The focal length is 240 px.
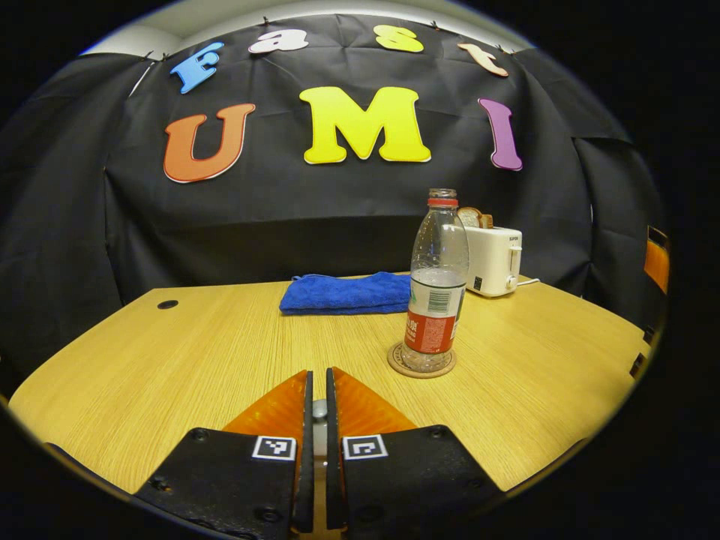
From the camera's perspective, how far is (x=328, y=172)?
558mm

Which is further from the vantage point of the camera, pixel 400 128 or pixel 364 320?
pixel 400 128

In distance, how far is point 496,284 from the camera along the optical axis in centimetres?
44.8

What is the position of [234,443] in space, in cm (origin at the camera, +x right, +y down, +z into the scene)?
(-4.0, 6.9, 5.3)

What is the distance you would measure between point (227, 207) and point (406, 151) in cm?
50.0

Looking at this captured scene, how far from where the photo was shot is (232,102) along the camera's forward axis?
482 mm

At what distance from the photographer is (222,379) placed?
214 mm

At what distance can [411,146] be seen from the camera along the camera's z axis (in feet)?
1.841

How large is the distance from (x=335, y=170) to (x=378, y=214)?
16.8 cm

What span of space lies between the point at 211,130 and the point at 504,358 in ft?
2.904

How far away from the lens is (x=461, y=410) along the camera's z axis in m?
0.184

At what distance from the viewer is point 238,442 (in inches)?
2.14

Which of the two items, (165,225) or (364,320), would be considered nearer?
(364,320)

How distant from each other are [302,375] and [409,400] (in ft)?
0.453

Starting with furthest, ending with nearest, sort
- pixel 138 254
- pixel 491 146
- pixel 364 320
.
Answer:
pixel 491 146 > pixel 138 254 > pixel 364 320

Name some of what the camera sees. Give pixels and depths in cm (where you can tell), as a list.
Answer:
- round coaster (398,361): 27.4 cm
- white toaster (493,260): 43.7 cm
- water bottle (436,281)
- folded blue cloth (348,293): 45.6 cm

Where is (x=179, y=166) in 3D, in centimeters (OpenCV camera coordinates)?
(-49.1, -34.5, 47.3)

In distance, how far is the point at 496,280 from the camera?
445 millimetres
